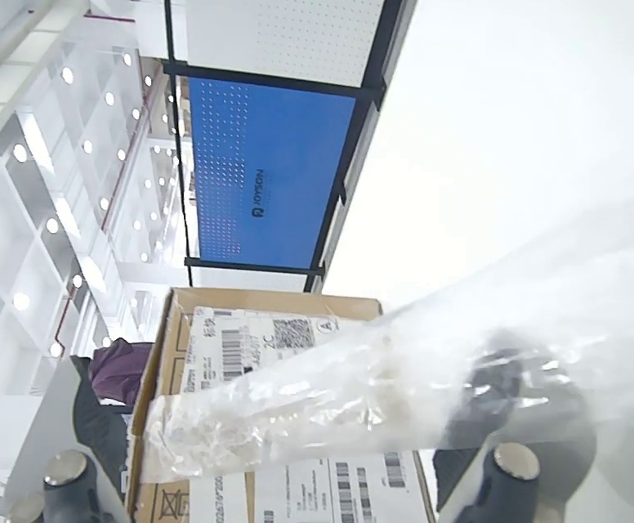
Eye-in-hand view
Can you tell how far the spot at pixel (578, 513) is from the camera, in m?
approx. 0.127 metres
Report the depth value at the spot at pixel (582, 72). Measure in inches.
approx. 6.1 inches
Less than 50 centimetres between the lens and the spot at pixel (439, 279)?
yes
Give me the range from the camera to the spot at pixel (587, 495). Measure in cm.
approx. 12.5 centimetres
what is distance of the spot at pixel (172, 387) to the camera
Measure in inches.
approx. 9.4 inches
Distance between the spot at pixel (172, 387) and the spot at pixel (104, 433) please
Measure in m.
approx. 0.162 metres
